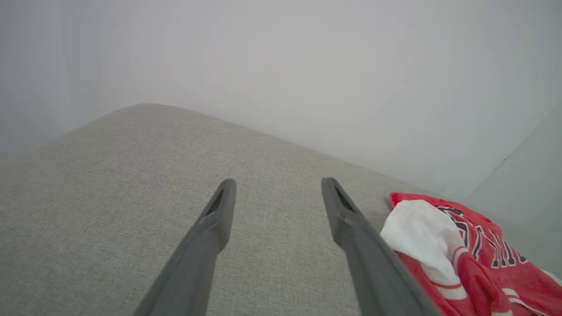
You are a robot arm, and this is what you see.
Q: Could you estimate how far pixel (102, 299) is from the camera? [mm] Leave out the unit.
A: 163
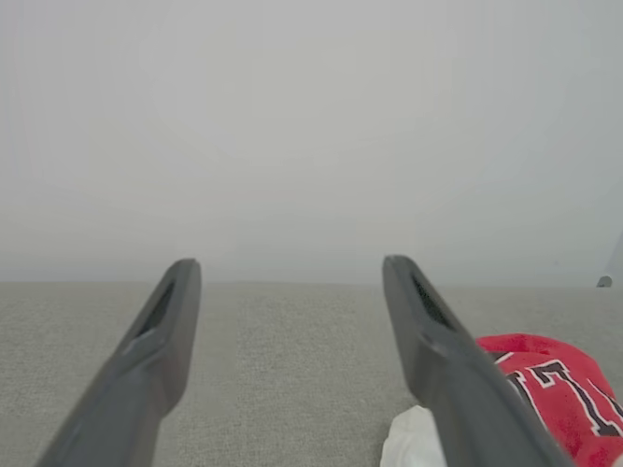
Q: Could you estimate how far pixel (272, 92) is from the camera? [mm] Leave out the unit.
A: 542
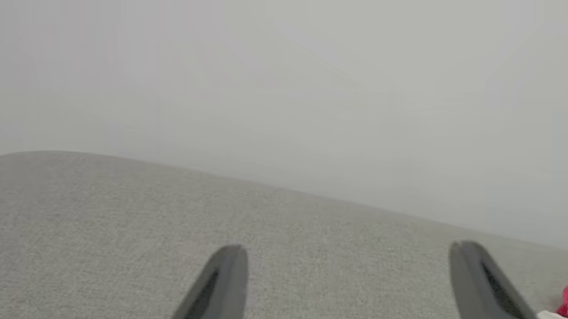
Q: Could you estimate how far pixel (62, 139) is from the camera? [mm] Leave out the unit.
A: 682
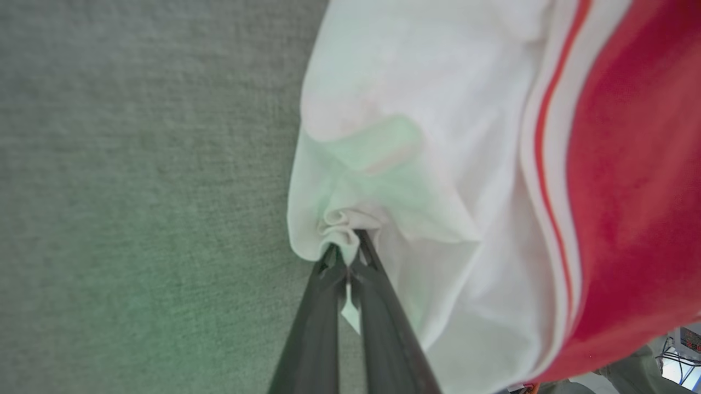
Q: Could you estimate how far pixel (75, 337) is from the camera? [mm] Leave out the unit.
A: 77
